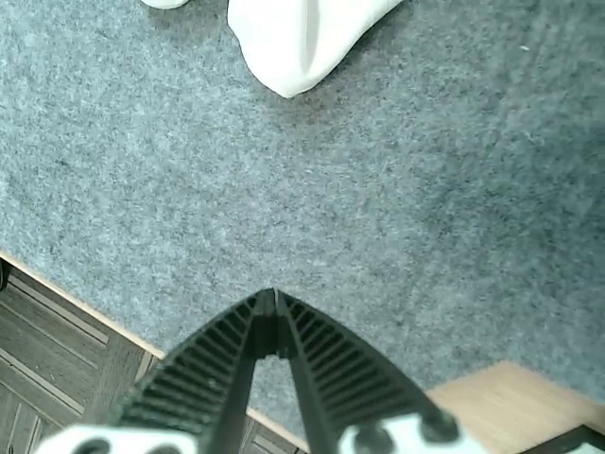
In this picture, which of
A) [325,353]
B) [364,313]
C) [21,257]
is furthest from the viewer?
[21,257]

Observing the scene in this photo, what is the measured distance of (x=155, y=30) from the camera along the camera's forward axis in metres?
0.239

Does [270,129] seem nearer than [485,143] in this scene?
No

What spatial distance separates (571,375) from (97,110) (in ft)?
0.929

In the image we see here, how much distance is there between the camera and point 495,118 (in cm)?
18.8

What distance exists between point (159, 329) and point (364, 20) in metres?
0.202

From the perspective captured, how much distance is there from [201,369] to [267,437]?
1.075m

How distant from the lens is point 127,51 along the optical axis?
0.808 feet

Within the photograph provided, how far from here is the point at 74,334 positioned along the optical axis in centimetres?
119.0

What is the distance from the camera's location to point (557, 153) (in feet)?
0.596

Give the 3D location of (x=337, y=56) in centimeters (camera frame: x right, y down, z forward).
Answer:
(1.6, -7.7, 19.2)

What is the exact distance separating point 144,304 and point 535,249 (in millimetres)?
214

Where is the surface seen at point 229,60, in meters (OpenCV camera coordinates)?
(-0.038, -0.089, 0.226)

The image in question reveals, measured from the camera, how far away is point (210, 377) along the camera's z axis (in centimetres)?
9.1

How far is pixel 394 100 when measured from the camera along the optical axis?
0.660 ft

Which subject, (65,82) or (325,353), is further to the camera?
(65,82)

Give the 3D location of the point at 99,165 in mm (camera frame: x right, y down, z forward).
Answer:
(-122, -38, 260)

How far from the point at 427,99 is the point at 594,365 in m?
0.136

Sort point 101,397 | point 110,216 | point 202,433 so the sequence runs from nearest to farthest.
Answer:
1. point 202,433
2. point 110,216
3. point 101,397

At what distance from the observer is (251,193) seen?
0.230 meters

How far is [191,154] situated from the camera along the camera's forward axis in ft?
0.785

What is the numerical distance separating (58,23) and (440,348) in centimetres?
28.7

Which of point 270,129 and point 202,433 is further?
point 270,129
